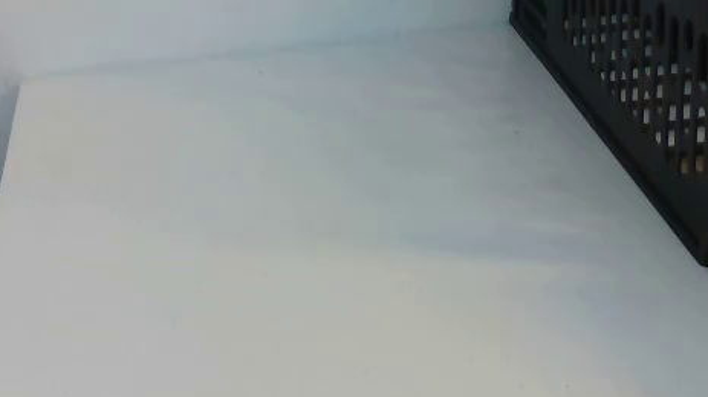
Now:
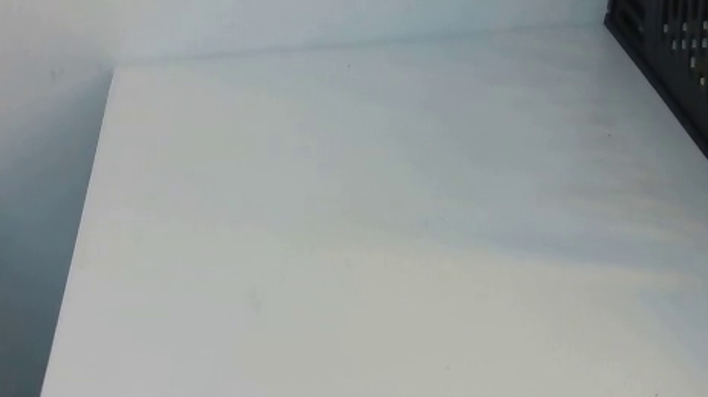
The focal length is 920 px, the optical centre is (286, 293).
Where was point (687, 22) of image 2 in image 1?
[586, 17]
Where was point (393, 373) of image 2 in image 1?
[311, 380]
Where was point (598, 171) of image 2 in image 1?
[507, 168]
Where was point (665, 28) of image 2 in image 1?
[566, 24]
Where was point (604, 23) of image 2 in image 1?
[509, 21]
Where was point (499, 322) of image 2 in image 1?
[414, 324]
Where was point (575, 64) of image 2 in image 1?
[482, 63]
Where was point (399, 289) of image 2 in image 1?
[316, 295]
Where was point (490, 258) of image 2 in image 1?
[404, 260]
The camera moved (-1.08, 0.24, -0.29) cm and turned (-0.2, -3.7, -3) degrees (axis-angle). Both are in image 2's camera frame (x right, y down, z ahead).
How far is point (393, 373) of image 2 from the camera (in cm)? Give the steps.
In image 1: (311, 380)
Lens distortion: small
With the camera's turn undone = (311, 380) rotated by (0.2, 3.7, 3) degrees = (366, 380)
Shift in x = 366 − 393 = -27 px
Pixels from centre = 366 − 286 = 80 px
Depth = (focal length × move right − pixels from centre × move ahead) / shift = (920 × (-1.08) − 80 × (-0.29)) / (-27) = (-993.6 − (-23.2)) / (-27) = -970.4 / (-27) = 35.9 cm
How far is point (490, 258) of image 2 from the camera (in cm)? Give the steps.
In image 1: (404, 260)
Lens distortion: small
With the camera's turn undone = (404, 260) rotated by (0.2, 3.7, 3) degrees = (467, 264)
Shift in x = 467 − 490 = -23 px
Pixels from centre = 467 − 286 = 181 px
Depth = (focal length × move right − pixels from centre × move ahead) / shift = (920 × (-1.08) − 181 × (-0.29)) / (-23) = (-993.6 − (-52.49)) / (-23) = -941.11 / (-23) = 40.9 cm
